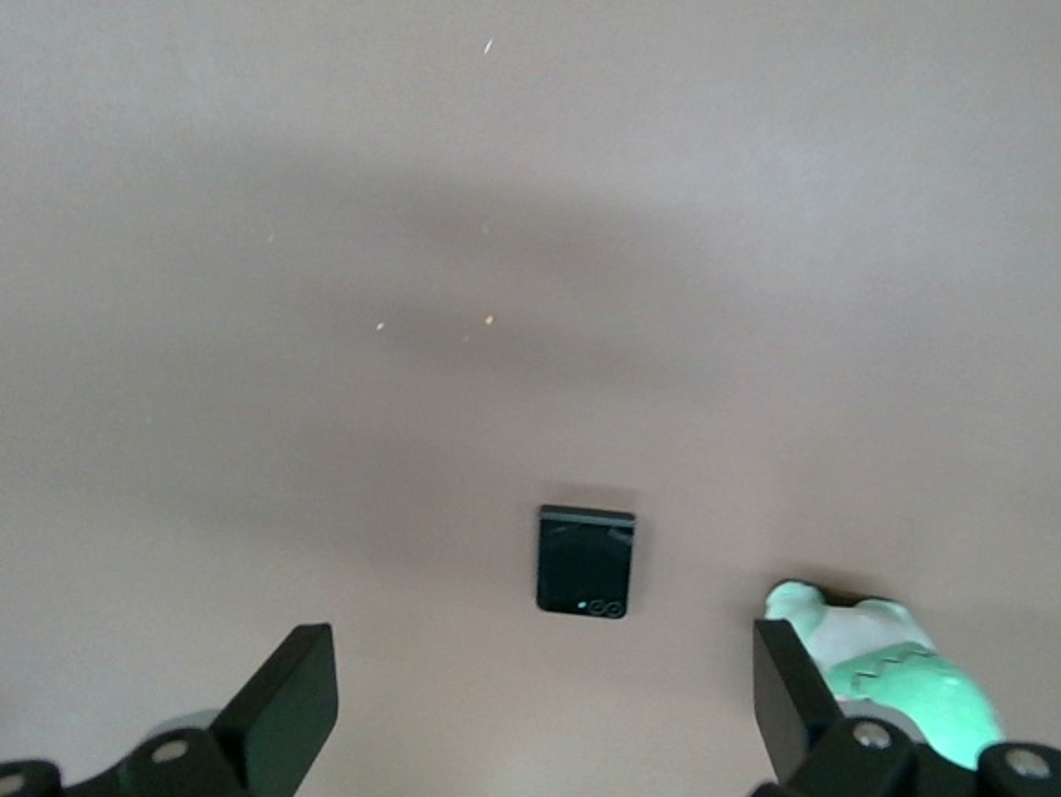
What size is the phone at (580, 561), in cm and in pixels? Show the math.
Real size ≈ 7.1 cm
Endpoints: (537, 557), (631, 566)
Apparent size = √((631 - 537)² + (566 - 557)²) = 94 px
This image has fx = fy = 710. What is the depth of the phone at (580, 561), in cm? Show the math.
Distance from the camera = focal length × real size / apparent size = 710 × 7.1 / 94 = 53.6 cm
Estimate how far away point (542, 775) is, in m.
0.598
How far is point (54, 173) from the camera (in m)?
0.504
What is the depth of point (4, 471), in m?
0.569
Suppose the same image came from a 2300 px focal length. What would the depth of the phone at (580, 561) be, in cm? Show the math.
Distance from the camera = focal length × real size / apparent size = 2300 × 7.1 / 94 = 173.7 cm
